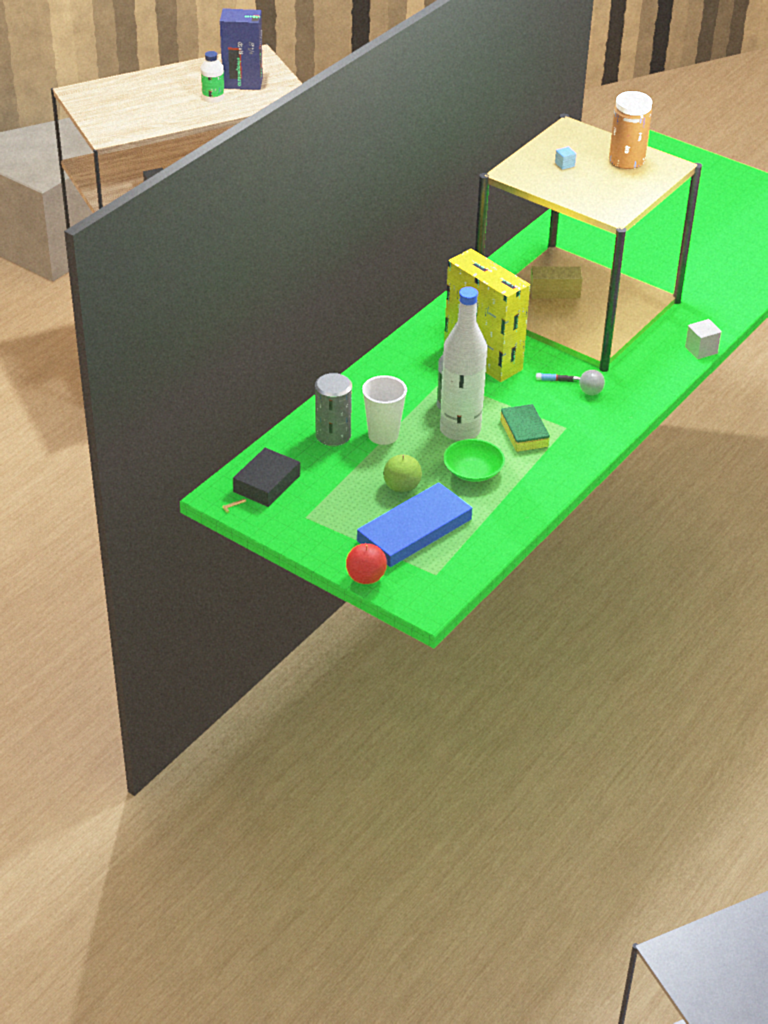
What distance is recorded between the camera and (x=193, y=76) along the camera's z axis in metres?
4.566

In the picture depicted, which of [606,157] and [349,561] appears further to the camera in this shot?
[606,157]

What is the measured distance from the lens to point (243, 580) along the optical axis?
3.896 metres

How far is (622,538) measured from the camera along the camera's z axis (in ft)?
14.882

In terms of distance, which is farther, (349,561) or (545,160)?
(545,160)

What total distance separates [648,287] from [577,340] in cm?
24.2

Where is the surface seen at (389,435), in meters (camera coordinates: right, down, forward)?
(0.010, -0.138, 3.315)

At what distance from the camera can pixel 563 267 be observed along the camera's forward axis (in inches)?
143.98

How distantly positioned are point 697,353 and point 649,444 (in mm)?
1288

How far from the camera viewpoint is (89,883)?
372.6 cm

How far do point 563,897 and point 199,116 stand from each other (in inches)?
80.24

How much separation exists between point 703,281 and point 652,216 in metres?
0.253

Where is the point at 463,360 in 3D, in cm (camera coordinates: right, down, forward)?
(14.0, -26.6, 322.2)

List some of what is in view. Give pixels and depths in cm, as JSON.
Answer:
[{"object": "box", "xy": [492, 310], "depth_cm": 339.6}]

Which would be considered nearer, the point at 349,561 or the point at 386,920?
the point at 349,561

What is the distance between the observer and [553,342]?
3.556 meters

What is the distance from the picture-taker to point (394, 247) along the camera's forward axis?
3.836 meters

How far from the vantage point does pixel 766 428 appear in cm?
487.2
